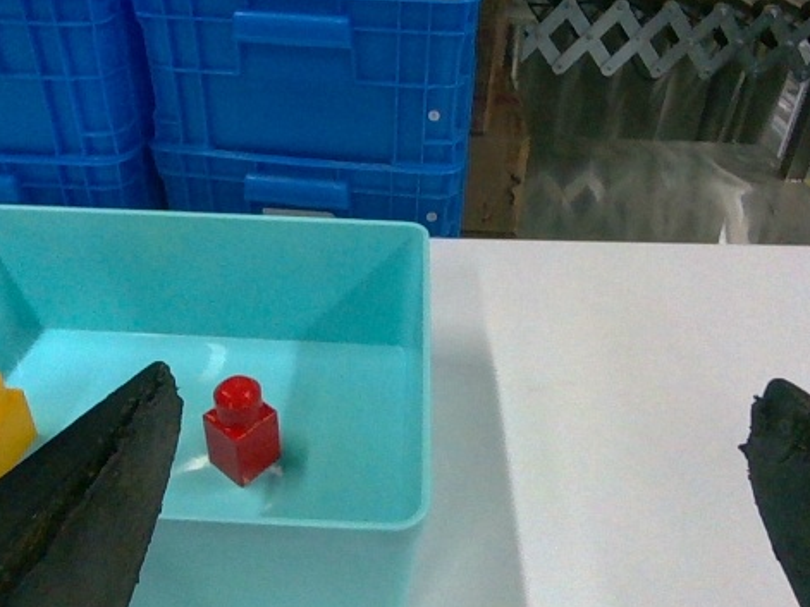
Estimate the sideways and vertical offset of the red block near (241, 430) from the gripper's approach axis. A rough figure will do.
Left 9 cm, down 21 cm.

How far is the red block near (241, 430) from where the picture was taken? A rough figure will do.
38 cm.

